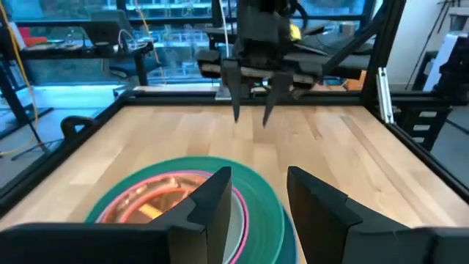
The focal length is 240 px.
Question: I want to point straight at the green plate near (261, 252). In my camera view, up or down? Reply in plain English.
Answer: Looks like down.

Question: Could you tell me how far to the left or right the green plate near (261, 252) is from the fingers? Measure in inches. Reply in plain English.
Answer: Estimate: 0.7 inches to the right.

Question: How far in the gripper's pointing direction does the green plate near (261, 252) lie beyond the fingertips? Measure in inches. Reply in plain English.
Answer: Still 4.6 inches.

